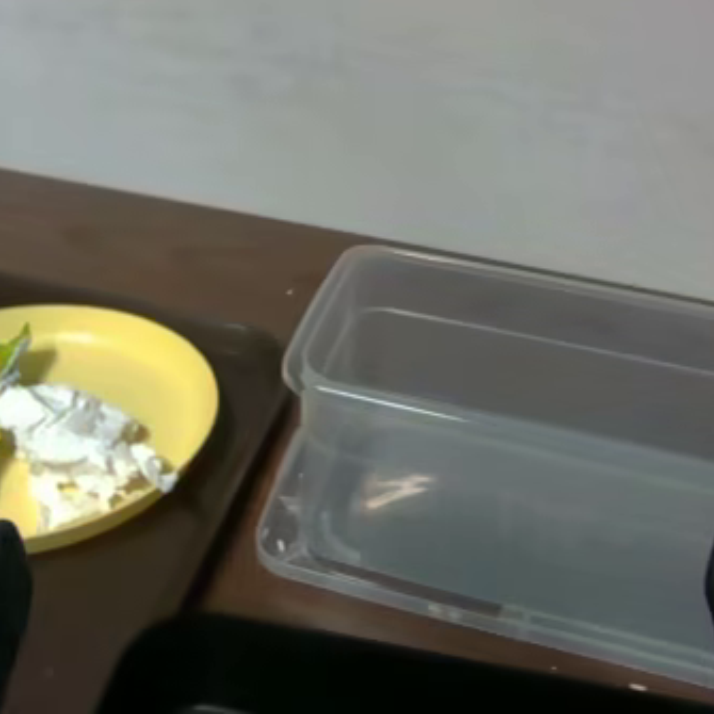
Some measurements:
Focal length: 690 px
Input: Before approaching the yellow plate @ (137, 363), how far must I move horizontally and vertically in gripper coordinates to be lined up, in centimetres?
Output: left 13.0, down 11.7
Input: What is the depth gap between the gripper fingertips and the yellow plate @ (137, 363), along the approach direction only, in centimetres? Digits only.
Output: 28.9
